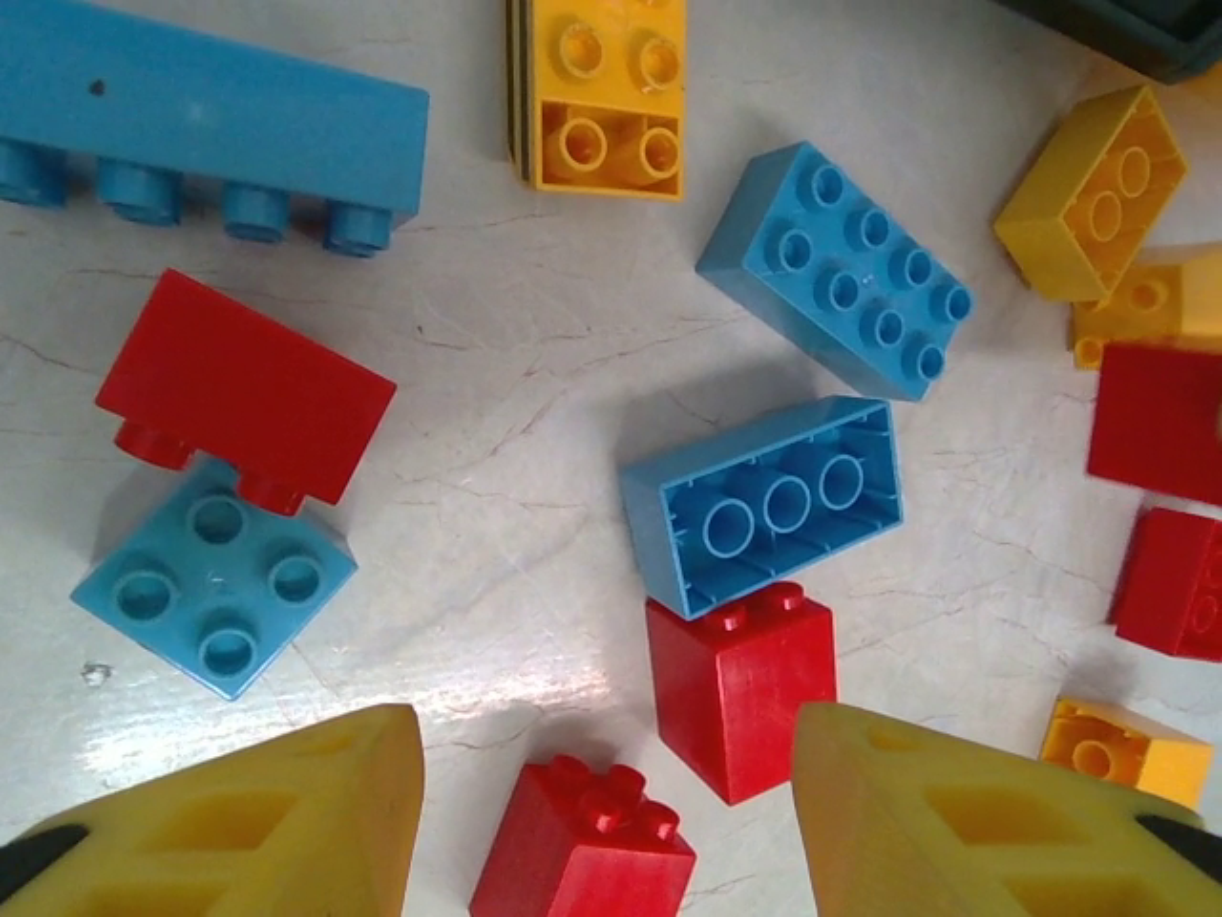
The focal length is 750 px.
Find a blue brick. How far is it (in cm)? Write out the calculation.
Location: (804, 249)
Endpoints: (791, 341), (886, 212)
Size in the image = √((886 - 791)² + (341 - 212)²) = 160 px
Real size ≈ 3.5 cm
Depth = focal length · real size / size in the image = 750 · 3.5 / 160 = 16.4 cm
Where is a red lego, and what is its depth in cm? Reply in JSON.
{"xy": [583, 849], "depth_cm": 15.0}
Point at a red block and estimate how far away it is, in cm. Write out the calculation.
Location: (210, 377)
Endpoints: (215, 454), (281, 324)
Size in the image = √((281 - 215)² + (454 - 324)²) = 146 px
Real size ≈ 1.9 cm
Depth = focal length · real size / size in the image = 750 · 1.9 / 146 = 9.8 cm
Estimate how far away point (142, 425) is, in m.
0.09
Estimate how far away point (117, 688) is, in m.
0.14
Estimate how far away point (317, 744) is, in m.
0.08
